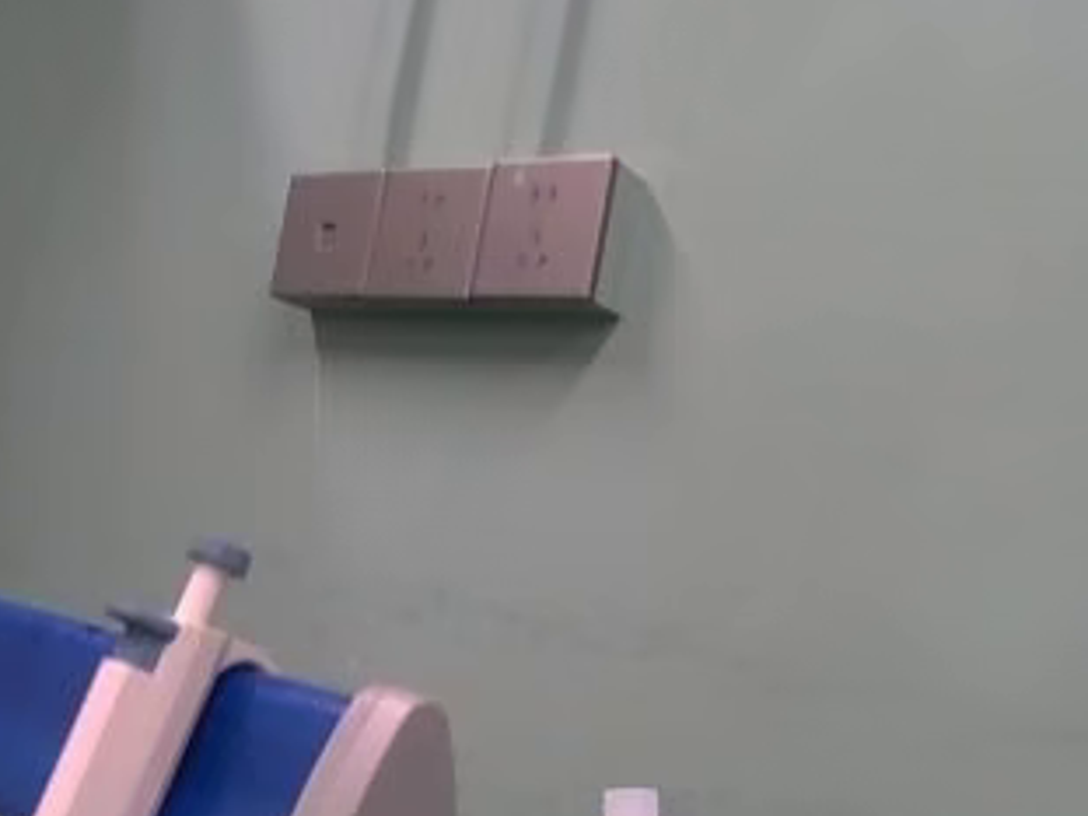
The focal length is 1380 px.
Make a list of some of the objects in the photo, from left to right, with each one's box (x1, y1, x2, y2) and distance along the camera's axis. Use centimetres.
- wall power socket: [364, 168, 490, 305]; 86.6 cm
- wall power socket: [472, 154, 619, 315]; 81.3 cm

